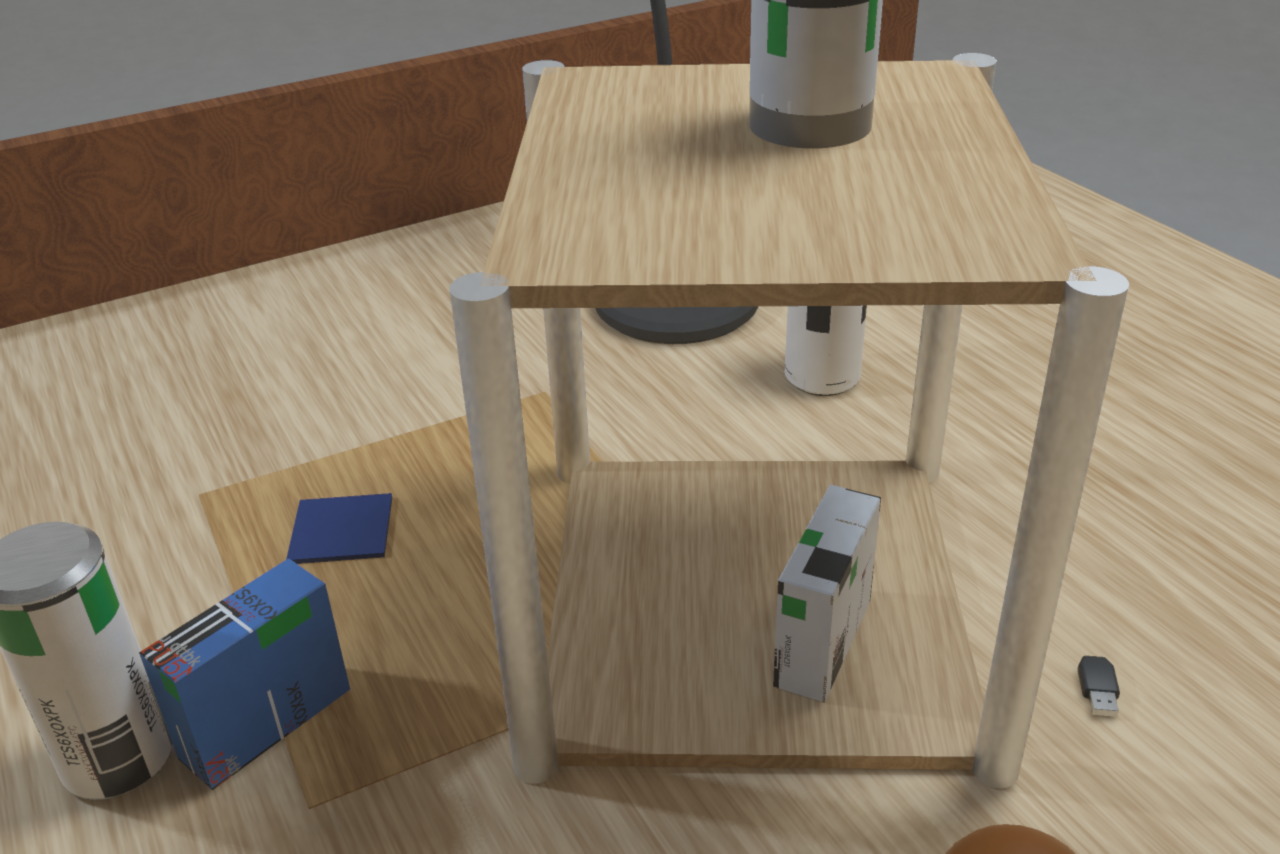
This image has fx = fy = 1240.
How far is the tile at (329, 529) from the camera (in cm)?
73.6
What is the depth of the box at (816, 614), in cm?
62.3
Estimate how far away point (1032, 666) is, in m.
0.532
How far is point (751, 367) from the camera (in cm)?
88.6
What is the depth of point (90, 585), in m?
0.530
